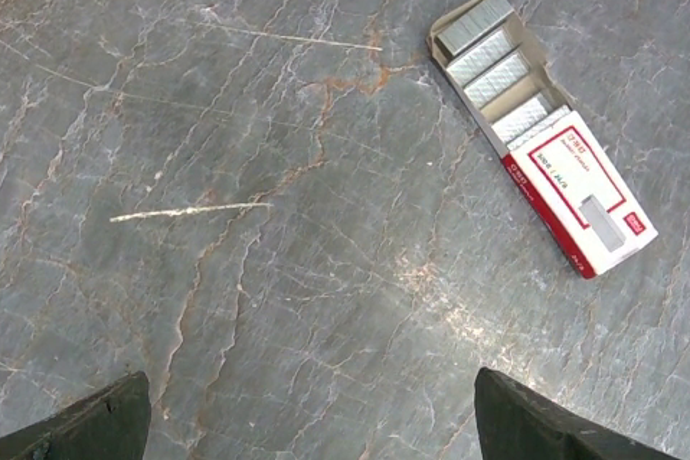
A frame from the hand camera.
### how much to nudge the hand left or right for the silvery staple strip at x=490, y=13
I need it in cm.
Right by 8.1 centimetres.

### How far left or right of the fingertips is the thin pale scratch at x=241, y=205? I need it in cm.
Left by 3.1 centimetres.

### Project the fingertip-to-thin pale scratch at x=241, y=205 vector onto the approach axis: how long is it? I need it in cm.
11.7 centimetres.

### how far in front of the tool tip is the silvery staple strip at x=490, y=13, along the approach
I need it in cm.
18.6 centimetres.

